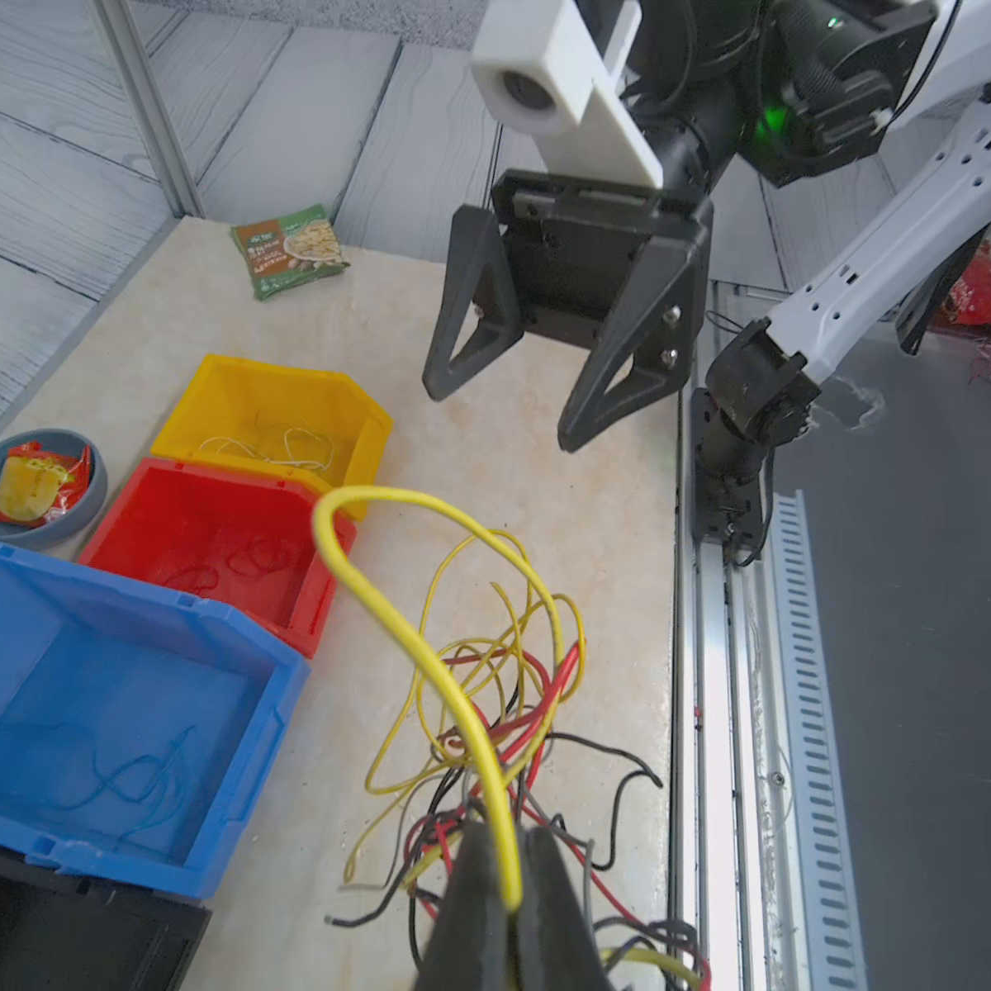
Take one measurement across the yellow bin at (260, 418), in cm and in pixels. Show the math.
True span ≈ 18.5 cm
Opposite edges: (181, 399), (384, 446)
Span in pixels = √((384 - 181)² + (446 - 399)²) = 208 px
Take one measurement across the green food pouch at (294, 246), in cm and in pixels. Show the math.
True span ≈ 11.8 cm
Opposite edges: (247, 264), (333, 233)
Span in pixels = √((333 - 247)² + (264 - 233)²) = 91 px
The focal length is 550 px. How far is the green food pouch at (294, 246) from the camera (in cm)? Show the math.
Distance from the camera = focal length × true span / span in pixels = 550 × 11.8 / 91 = 71.3 cm
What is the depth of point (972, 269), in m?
0.726
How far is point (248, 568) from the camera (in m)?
0.497
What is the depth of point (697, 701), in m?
0.470
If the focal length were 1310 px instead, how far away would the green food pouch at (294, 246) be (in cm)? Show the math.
Distance from the camera = focal length × true span / span in pixels = 1310 × 11.8 / 91 = 169.9 cm
